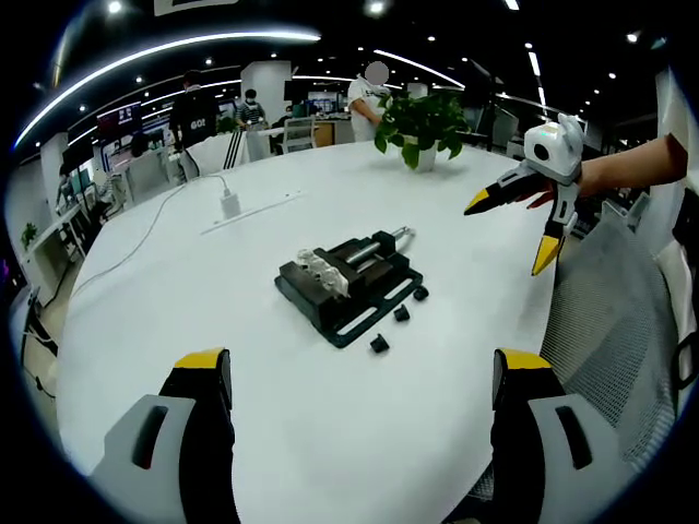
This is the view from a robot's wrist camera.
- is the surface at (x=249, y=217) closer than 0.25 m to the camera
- no
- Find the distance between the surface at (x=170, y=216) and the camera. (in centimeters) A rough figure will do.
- 51 cm
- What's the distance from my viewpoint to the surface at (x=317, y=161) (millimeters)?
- 928 mm
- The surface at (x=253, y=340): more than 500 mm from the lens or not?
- no
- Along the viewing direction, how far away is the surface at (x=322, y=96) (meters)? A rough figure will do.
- 5.10 m
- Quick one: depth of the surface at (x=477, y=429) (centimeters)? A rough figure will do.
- 14 cm
